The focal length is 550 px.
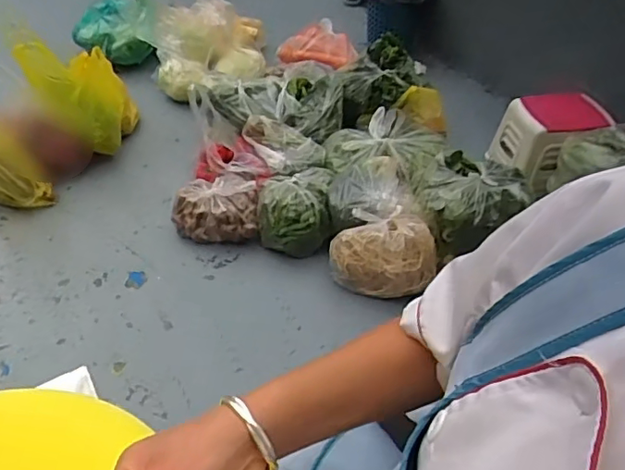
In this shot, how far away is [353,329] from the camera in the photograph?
1405 millimetres

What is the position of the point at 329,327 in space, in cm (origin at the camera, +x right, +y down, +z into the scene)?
(4.4, 23.7, 140.3)

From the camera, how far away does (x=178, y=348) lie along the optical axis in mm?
1350

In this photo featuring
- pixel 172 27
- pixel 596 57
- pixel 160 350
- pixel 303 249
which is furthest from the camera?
pixel 172 27

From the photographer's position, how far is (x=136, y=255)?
1549mm

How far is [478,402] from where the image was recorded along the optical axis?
0.29m

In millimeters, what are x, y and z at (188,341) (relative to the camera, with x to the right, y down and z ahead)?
(-308, 264, 1362)

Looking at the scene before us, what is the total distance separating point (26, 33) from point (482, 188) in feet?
4.54

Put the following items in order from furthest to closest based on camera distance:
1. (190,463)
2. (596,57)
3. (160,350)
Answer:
(596,57), (160,350), (190,463)

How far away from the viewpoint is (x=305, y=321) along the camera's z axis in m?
1.41

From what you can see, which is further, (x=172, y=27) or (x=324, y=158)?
(x=172, y=27)

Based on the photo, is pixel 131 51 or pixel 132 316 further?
pixel 131 51

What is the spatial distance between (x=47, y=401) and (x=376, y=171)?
1207mm

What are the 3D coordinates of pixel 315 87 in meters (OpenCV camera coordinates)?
(0.011, -0.485, 1.807)

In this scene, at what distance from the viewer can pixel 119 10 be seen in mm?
2089

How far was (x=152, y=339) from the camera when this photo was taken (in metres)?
1.36

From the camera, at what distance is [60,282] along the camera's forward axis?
1453mm

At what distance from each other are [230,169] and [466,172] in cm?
68.2

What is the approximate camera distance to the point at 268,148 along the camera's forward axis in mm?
1761

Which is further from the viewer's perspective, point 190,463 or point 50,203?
point 50,203

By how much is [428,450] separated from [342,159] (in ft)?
4.67

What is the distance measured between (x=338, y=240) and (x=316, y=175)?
0.779 feet

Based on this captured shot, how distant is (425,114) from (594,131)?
20.70 inches
